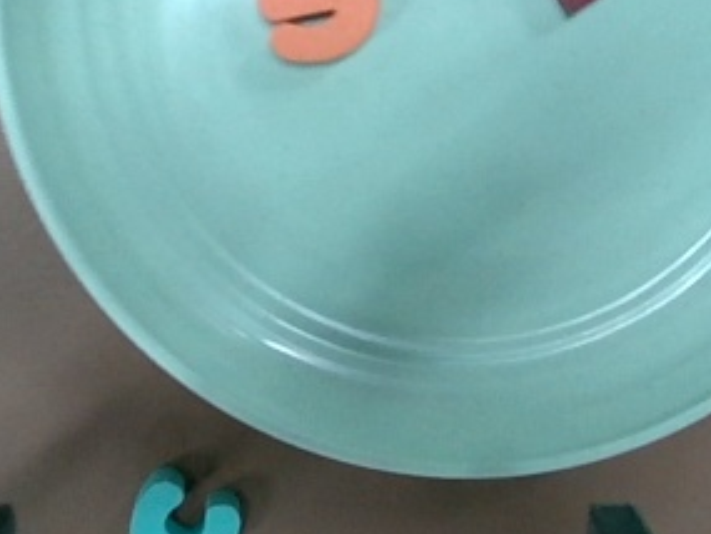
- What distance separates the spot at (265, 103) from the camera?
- 21 cm
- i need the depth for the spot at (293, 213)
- 21 cm
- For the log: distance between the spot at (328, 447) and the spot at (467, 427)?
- 3 cm
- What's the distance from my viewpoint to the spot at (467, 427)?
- 21 cm
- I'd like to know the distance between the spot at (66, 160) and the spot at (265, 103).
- 4 cm
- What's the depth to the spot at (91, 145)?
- 19 cm
